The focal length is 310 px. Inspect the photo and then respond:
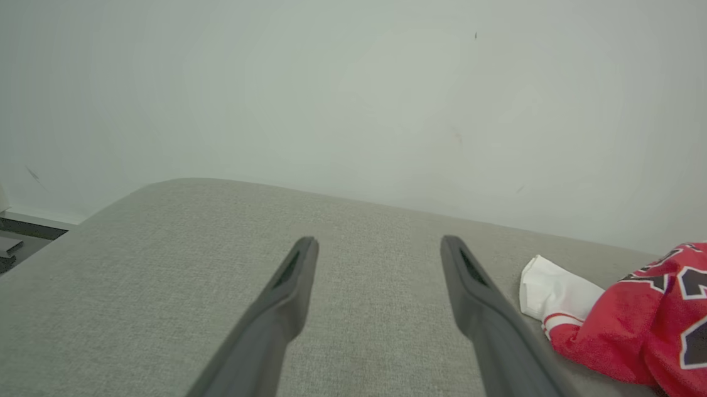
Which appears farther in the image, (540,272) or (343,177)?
(343,177)

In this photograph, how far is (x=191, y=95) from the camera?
23.27 inches

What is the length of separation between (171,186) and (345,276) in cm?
28.2

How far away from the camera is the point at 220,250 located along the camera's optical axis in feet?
0.94

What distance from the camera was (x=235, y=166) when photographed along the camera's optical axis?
2.098 ft

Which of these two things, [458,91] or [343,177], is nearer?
[458,91]

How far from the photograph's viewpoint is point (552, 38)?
50.3cm

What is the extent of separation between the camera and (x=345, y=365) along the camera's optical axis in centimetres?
19.2

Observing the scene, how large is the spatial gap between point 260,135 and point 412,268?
437 mm

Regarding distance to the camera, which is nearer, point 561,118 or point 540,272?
point 540,272

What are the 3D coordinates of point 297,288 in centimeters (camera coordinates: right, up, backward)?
(-1.5, -2.4, -8.2)

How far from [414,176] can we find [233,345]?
1.895ft

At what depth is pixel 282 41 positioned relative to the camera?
542mm

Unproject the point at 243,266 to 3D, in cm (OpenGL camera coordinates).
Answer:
(-9.5, -5.9, -26.7)

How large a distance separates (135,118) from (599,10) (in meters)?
0.84

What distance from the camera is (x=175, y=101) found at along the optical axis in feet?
1.96

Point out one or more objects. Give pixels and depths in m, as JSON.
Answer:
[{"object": "garment", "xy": [679, 322], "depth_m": 0.177}]

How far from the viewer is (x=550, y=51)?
510 millimetres
